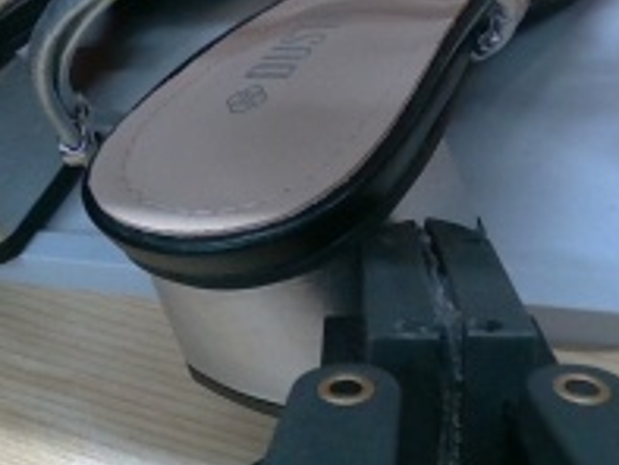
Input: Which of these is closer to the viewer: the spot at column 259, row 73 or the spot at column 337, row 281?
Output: The spot at column 337, row 281.
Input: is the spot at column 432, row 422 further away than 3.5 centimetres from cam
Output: Yes.
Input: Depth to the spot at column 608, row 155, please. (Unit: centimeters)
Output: Roughly 15.2 centimetres.
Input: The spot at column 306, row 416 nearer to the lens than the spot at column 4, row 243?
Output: Yes.
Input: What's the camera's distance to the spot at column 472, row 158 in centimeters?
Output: Roughly 16.3 centimetres.
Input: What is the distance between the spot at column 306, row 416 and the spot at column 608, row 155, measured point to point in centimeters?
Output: Roughly 11.5 centimetres.
